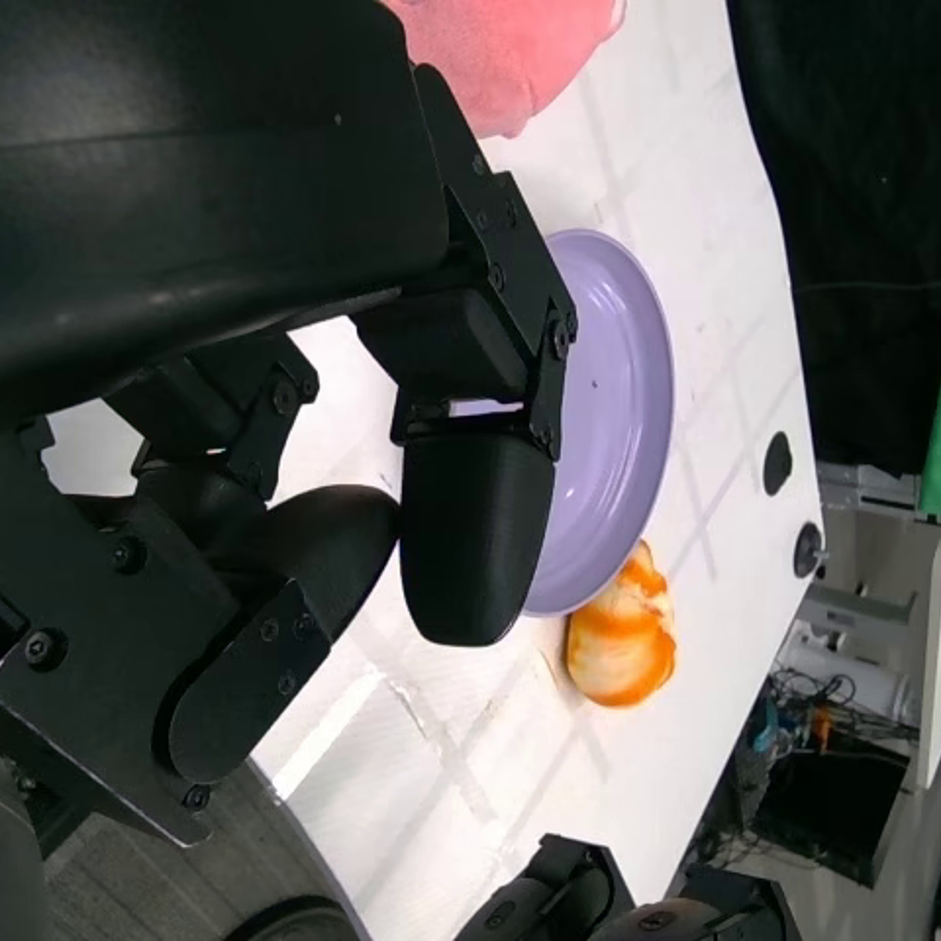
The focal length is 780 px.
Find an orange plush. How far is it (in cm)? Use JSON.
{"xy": [624, 636], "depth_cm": 44.6}
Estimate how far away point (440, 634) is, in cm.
13.0
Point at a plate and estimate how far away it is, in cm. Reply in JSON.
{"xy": [616, 422], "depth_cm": 46.6}
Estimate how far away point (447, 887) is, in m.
0.425
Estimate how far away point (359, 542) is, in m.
0.120
